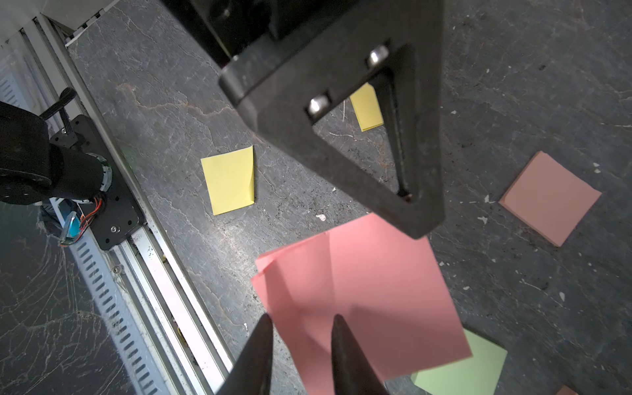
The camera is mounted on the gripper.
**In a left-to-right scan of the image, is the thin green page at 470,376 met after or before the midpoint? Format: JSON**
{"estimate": "after"}

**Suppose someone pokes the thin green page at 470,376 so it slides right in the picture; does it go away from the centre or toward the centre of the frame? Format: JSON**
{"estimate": "away from the centre"}

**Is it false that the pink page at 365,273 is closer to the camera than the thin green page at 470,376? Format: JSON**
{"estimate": "no"}

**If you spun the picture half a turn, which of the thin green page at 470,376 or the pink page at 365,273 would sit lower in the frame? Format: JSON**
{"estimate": "the pink page"}

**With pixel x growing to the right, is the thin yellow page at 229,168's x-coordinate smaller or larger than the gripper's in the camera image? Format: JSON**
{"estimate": "smaller"}

